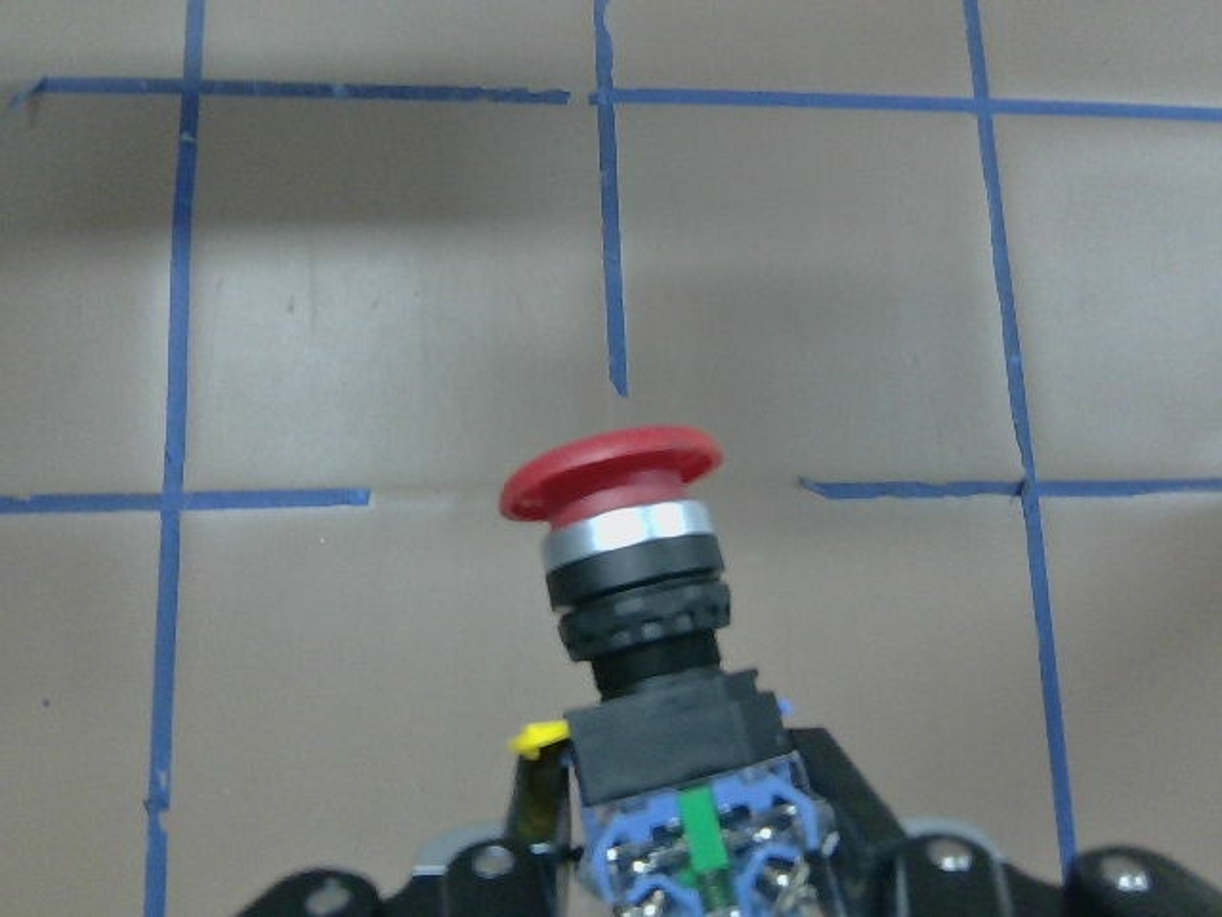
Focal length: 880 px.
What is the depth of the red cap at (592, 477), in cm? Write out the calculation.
Actual span ≈ 4.2 cm
Edges: (500, 500), (719, 447)
Apparent span = √((719 - 500)² + (500 - 447)²) = 225 px
Depth = focal length · actual span / apparent span = 880 · 4.2 / 225 = 16.4 cm
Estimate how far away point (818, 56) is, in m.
0.550
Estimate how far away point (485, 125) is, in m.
0.519
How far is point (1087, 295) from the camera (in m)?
0.541
